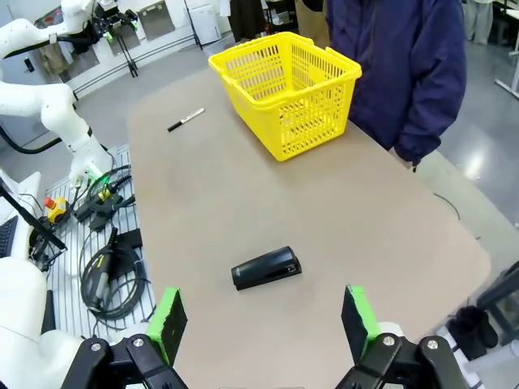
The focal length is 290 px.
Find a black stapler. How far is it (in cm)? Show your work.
Location: (267, 270)
Edge pixels: (232, 277), (297, 258)
Size in the image = sqrt((297 - 232)^2 + (277 - 258)^2) = 68 px
Physical size: about 11.3 cm
Depth = focal length * physical size / size in the image = 290 * 11.3 / 68 = 48.2 cm
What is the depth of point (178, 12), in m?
3.472
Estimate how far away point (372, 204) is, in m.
0.562
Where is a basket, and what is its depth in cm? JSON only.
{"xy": [284, 81], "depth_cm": 85.3}
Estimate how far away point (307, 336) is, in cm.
43.0
